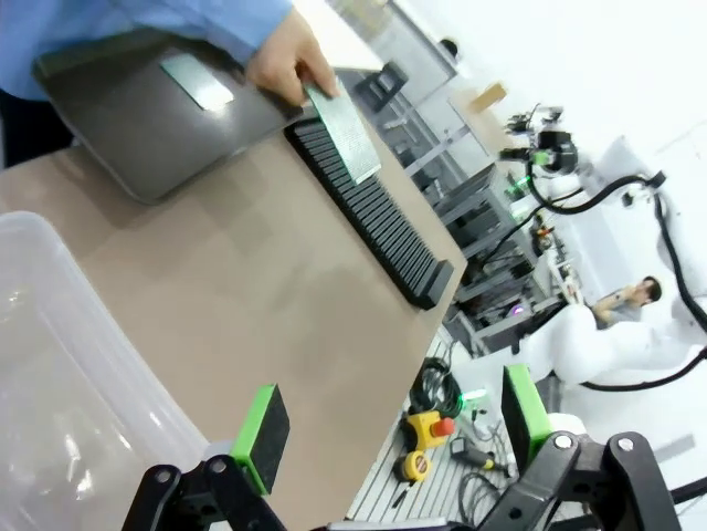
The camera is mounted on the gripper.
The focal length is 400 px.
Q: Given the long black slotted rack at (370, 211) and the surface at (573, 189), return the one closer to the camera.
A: the long black slotted rack at (370, 211)
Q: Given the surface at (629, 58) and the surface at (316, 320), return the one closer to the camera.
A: the surface at (316, 320)
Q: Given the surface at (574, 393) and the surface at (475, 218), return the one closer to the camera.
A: the surface at (475, 218)
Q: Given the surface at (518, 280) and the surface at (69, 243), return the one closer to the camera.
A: the surface at (69, 243)
